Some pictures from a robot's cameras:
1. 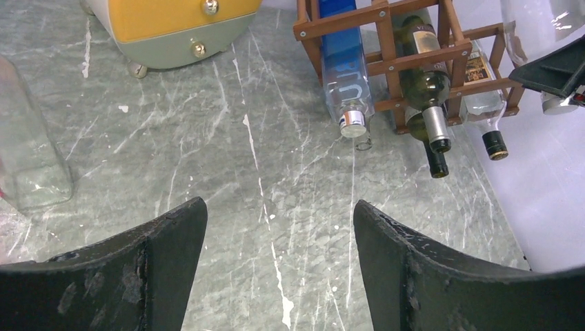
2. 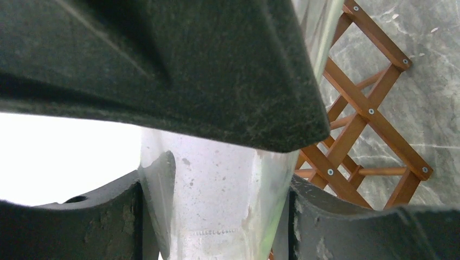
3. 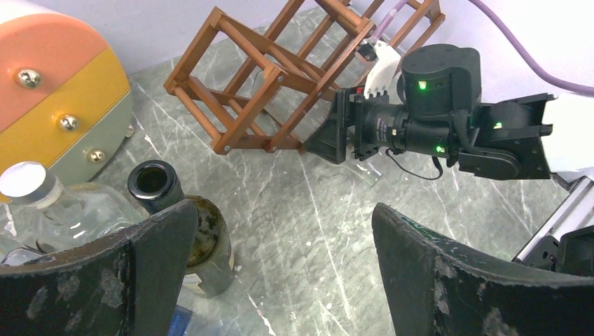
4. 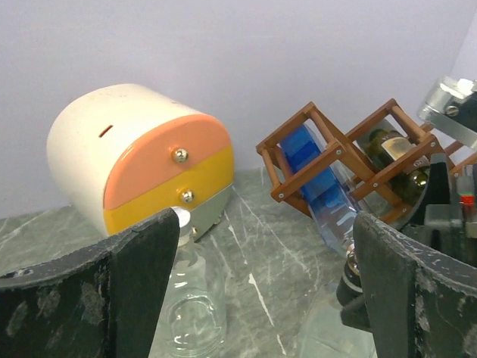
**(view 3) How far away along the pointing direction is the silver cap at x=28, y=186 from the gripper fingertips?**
5.7 centimeters along the approach axis.

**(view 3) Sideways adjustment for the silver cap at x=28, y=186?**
20.6 centimeters to the left.

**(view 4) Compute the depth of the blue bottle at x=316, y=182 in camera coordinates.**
Close to 49.8 centimeters.

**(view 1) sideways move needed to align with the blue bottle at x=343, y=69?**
Probably 7.2 centimeters to the right.

